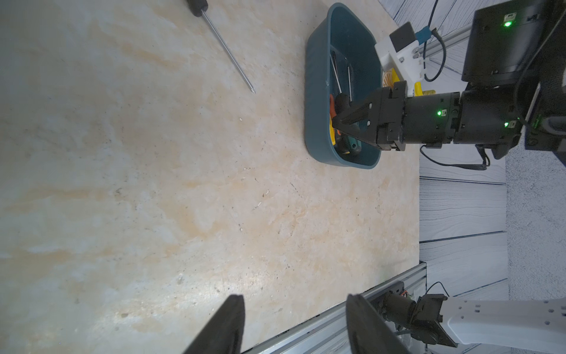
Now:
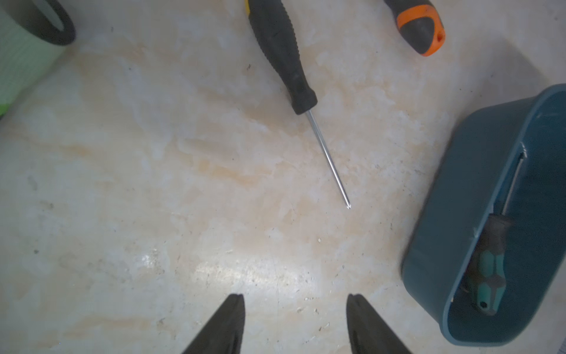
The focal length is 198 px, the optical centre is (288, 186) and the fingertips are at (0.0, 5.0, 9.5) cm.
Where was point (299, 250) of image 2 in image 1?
[228, 127]
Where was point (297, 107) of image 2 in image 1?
[194, 10]
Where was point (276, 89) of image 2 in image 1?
out of view
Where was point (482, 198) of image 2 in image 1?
[324, 74]
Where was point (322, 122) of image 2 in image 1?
[217, 28]
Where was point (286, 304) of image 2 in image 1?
[230, 174]
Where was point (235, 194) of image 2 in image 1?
[162, 74]
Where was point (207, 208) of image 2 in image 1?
[139, 85]
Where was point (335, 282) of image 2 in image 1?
[262, 154]
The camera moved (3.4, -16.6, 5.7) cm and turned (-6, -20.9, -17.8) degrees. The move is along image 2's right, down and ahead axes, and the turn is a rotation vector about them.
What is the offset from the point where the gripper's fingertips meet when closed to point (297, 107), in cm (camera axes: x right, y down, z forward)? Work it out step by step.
In image 1: (194, 10)
Lens distortion: small, but non-square pixels can throw off triangulation
Estimated depth ≈ 15.8 cm
Right of the camera ≈ 0.7 cm
Down from the camera ≈ -5.9 cm
From the fingertips = (right, down, depth) - fingertips = (0.7, -5.9, 15.8) - (0.0, 5.0, 9.5) = (0.7, -10.9, 6.3) cm
Between the fingers? no
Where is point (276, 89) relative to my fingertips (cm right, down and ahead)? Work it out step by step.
In image 1: out of view, so can't triangulate
Estimated depth ≈ 16.3 cm
Right of the camera ≈ -1.0 cm
Down from the camera ≈ -7.5 cm
From the fingertips = (right, down, depth) - fingertips = (-1.0, -7.5, 16.3) - (0.0, 5.0, 9.5) = (-1.0, -12.5, 6.8) cm
Between the fingers? no
